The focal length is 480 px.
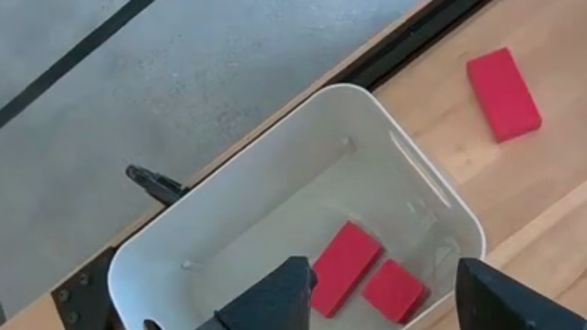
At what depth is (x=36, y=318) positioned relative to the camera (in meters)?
0.399

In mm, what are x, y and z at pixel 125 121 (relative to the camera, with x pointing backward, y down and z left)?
(-1465, -125, 484)

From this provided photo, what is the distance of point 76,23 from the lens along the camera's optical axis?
1.668 m

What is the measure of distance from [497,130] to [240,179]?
0.174 m

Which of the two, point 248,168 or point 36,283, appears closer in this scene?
point 248,168

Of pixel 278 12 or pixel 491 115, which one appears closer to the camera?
pixel 491 115

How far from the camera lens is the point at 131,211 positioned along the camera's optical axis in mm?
1353

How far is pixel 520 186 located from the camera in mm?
308

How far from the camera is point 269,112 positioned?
1.311 meters

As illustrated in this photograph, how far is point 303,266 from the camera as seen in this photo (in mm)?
99

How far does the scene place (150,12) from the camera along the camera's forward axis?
1.579 m

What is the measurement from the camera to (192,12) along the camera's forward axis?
5.000 ft

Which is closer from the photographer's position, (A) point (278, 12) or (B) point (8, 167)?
(A) point (278, 12)

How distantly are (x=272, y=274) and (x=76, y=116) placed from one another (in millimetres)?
1585

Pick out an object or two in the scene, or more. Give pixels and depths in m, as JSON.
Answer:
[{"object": "white tray", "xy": [208, 246], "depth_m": 0.347}]

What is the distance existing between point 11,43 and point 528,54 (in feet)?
5.959

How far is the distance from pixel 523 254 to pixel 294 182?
16.1cm

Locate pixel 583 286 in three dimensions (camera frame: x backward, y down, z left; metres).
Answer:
(-0.276, 0.074, -0.179)
